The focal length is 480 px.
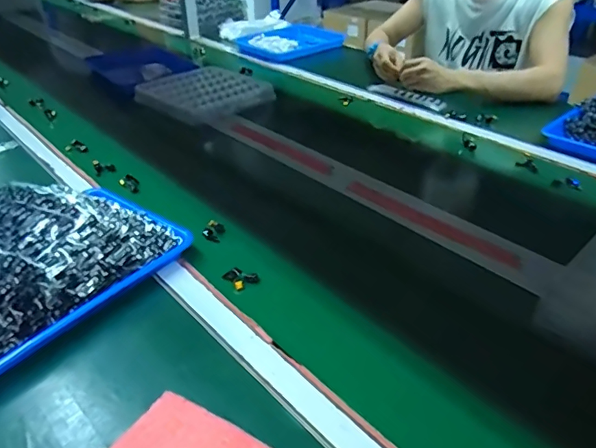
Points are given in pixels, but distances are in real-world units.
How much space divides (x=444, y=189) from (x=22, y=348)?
1252 mm

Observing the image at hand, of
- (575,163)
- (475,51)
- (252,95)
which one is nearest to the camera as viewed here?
(575,163)

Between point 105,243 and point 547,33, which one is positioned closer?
point 105,243

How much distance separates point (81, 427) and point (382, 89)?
3.274 feet

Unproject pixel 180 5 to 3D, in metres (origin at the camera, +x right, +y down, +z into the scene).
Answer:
(-0.416, -0.768, 1.686)

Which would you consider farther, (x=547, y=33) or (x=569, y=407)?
(x=547, y=33)

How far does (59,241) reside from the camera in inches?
22.27

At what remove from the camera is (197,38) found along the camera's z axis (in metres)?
1.605

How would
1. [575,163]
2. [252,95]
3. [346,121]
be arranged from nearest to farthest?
[575,163] < [252,95] < [346,121]

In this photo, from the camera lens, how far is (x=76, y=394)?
0.490 m

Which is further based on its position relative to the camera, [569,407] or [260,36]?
[260,36]

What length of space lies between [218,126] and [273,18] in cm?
72.3

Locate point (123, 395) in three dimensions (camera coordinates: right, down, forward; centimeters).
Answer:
(-18.0, 17.6, 49.2)

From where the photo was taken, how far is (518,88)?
109.6cm

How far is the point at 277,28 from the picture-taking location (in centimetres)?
161.8

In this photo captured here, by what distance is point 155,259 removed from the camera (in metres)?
0.634

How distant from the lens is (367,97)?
1.186 metres

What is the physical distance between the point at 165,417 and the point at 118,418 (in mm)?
54

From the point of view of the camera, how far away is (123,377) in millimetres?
507

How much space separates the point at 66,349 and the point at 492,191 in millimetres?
1208

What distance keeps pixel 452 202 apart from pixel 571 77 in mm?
1209

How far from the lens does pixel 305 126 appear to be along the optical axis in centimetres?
205.0

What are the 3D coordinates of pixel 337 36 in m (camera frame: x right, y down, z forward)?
(0.126, -0.605, 1.543)
